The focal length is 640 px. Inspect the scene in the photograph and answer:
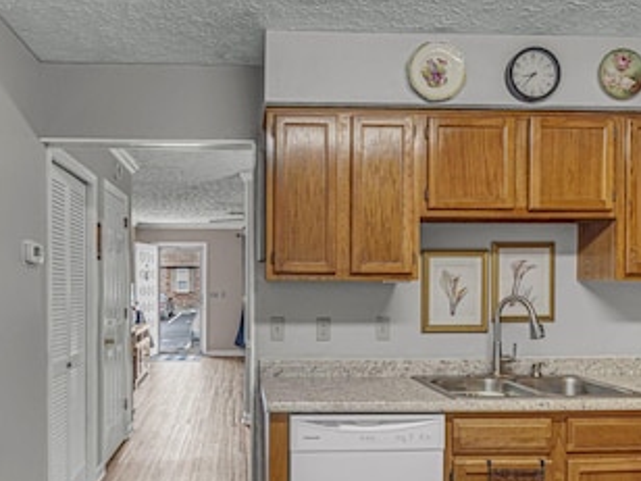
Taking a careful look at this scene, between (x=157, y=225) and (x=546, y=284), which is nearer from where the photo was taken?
(x=546, y=284)

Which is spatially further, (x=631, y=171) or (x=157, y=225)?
(x=157, y=225)

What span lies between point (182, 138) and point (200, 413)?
4.17 m

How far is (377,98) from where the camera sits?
293cm

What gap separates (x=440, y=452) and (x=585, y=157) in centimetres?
148

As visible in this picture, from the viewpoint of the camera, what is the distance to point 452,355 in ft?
10.6

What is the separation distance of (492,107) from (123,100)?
1.76 meters

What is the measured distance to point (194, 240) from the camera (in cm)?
1192

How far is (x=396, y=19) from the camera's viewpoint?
282 centimetres

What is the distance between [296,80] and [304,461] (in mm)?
1618

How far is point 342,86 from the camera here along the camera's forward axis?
2.91 metres

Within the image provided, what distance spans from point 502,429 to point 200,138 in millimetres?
1958

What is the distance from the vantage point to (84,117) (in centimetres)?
319

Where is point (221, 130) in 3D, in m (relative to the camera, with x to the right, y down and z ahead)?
(-0.51, -0.55, 3.26)

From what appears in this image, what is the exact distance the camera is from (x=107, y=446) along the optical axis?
4532mm

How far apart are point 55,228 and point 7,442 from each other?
126 cm

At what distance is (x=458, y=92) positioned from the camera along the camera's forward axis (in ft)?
9.75

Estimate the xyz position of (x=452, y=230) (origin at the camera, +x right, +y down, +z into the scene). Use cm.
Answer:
(64, -4, 326)

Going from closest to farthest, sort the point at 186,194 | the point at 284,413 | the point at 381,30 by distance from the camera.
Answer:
the point at 284,413
the point at 381,30
the point at 186,194

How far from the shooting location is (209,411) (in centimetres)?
675

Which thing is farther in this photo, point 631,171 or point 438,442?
point 631,171

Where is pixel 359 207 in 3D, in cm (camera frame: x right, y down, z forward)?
(16, -14, 287)

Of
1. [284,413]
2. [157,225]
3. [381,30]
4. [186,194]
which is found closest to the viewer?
[284,413]
